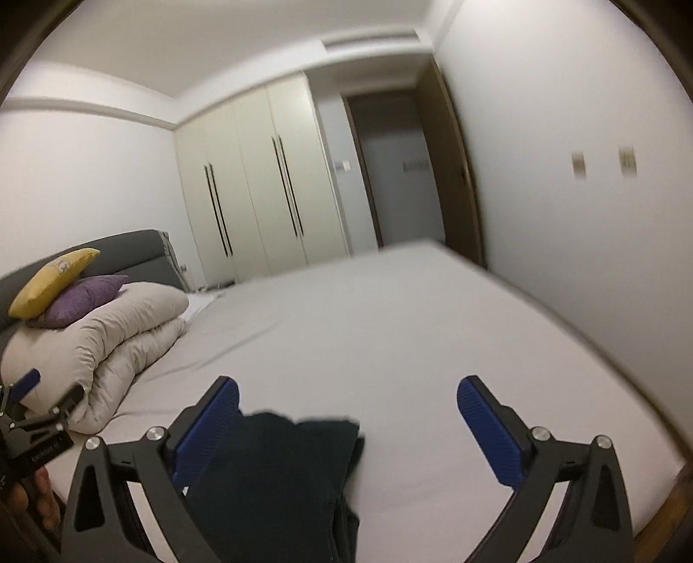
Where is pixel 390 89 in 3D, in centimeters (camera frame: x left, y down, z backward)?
(-53.4, -260.8, -251.5)

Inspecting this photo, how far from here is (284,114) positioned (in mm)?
2109

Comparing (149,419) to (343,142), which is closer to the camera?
(149,419)

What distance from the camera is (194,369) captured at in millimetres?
695

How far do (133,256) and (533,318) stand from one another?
2.28 m

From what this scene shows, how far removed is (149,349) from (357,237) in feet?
8.46

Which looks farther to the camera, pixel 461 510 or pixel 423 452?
pixel 423 452

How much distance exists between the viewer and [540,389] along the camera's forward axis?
31.6 centimetres

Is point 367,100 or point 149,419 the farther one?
point 367,100

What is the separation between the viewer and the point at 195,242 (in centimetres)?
254.2

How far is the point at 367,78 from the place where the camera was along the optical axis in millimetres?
2373

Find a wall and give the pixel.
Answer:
(585, 173)

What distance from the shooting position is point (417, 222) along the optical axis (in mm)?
3711

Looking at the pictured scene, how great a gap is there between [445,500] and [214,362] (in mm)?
707

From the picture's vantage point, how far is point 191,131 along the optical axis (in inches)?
83.79

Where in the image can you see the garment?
(277, 477)

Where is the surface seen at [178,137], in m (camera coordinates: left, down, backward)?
(1.900, -1.825, -2.141)

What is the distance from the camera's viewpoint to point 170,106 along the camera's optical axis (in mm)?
1852

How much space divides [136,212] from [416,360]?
2.49m
